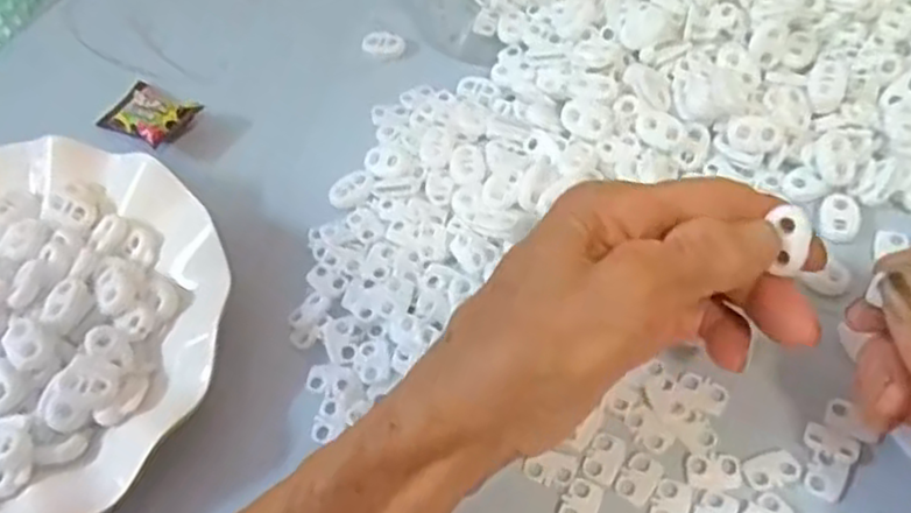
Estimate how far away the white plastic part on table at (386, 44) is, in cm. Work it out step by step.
Edges: (362, 40), (406, 48)
Physical size ≈ 2.3 cm
Apparent size = √((406 − 362)² + (48 − 40)²) = 45 px
Focal length ≈ 830 px
Distance = focal length × physical size / apparent size = 830 × 2.3 / 45 = 42.4 cm
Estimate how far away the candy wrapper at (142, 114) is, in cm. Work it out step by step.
Edges: (95, 123), (203, 106)
Physical size ≈ 5.3 cm
Apparent size = √((203 − 95)² + (123 − 106)²) = 109 px
Distance = focal length × physical size / apparent size = 830 × 5.3 / 109 = 40.4 cm
